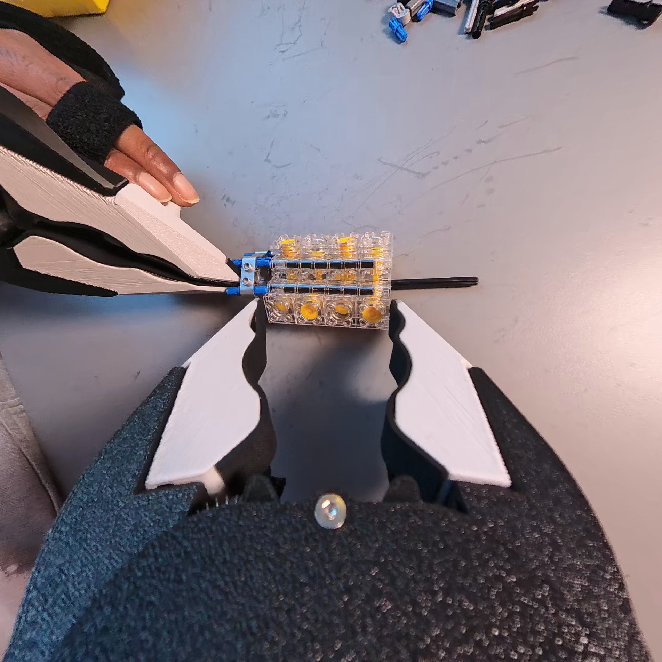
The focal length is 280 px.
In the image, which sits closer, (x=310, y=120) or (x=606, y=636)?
(x=606, y=636)

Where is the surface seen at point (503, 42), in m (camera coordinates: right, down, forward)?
(0.101, -0.169, 0.166)

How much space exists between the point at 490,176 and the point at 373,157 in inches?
2.69

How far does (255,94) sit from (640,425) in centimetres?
29.7

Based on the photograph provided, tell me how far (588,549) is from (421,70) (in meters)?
0.238

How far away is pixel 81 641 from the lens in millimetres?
38

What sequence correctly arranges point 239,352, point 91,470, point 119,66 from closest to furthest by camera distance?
point 91,470 → point 239,352 → point 119,66

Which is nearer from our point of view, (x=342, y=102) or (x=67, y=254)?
(x=67, y=254)

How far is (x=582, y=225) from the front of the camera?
14.1 cm

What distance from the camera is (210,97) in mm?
213

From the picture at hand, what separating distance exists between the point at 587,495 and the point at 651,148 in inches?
6.68

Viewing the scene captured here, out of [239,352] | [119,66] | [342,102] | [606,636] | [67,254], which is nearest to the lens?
[606,636]

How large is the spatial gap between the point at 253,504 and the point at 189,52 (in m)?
0.325

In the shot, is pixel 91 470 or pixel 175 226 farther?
pixel 175 226

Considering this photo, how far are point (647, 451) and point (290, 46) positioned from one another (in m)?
0.317

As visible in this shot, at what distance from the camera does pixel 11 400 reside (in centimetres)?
20.6

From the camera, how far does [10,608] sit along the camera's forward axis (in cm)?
13.9

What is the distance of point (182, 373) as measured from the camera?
0.289 feet

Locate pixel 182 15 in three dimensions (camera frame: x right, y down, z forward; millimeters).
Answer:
(-125, -263, 235)

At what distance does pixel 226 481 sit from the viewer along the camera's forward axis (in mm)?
63

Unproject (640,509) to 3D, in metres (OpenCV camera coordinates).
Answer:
(0.130, 0.075, 0.119)

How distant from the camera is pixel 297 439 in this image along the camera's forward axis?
157mm

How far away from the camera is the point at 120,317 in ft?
0.656
